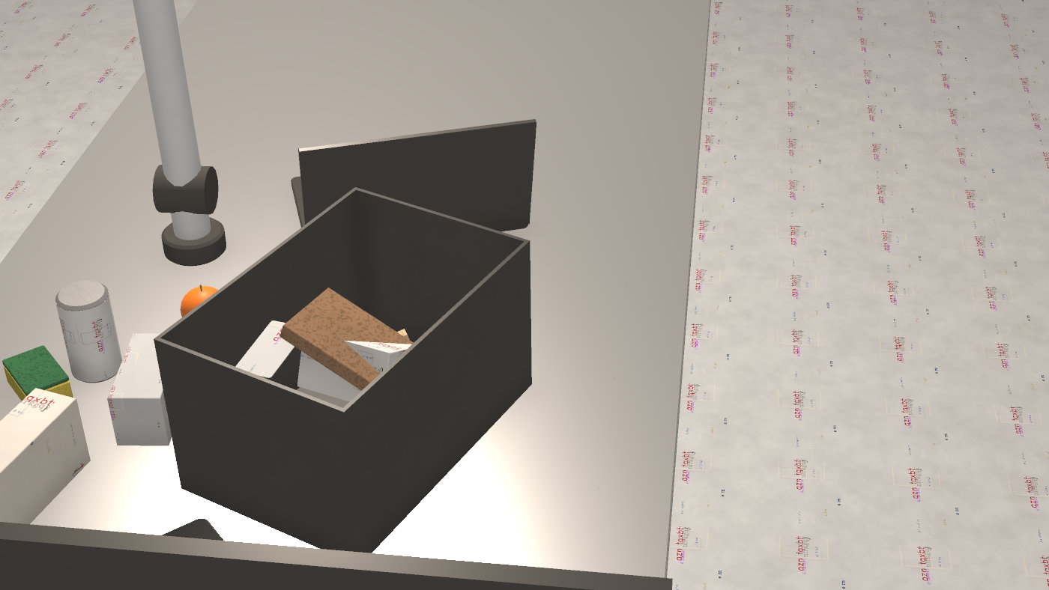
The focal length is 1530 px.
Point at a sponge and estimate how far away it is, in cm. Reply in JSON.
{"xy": [36, 373], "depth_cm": 194.9}
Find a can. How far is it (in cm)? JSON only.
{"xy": [89, 331], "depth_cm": 194.0}
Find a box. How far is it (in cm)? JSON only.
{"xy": [330, 333], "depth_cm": 177.3}
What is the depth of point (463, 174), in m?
2.17
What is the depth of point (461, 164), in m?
2.16
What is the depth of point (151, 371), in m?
1.88
